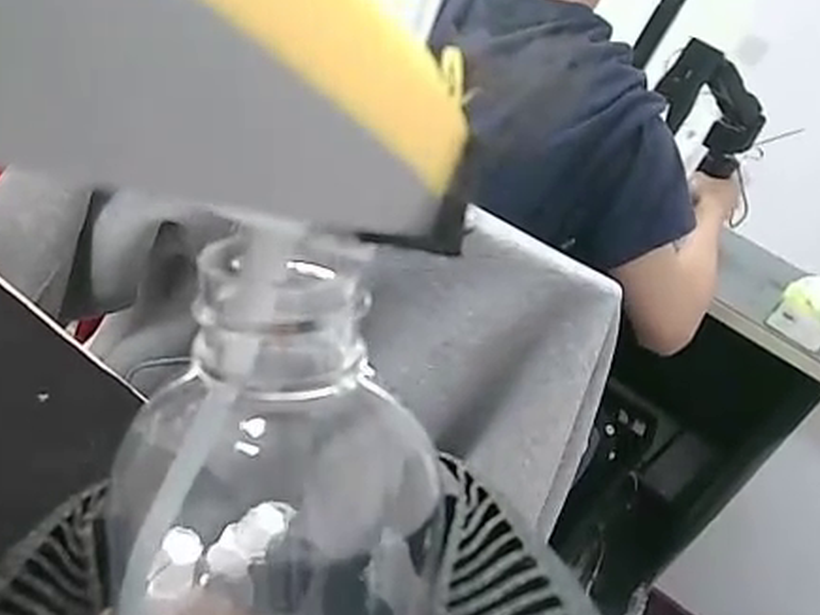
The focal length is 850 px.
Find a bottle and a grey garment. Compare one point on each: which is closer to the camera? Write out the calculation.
Bottle: at (272, 589), depth: about 10.6 cm
Grey garment: at (491, 340), depth: about 67.8 cm
Compare the depths: 10.6 < 67.8
Closer: bottle
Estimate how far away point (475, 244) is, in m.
0.672
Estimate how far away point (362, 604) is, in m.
0.109
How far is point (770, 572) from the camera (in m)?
1.774
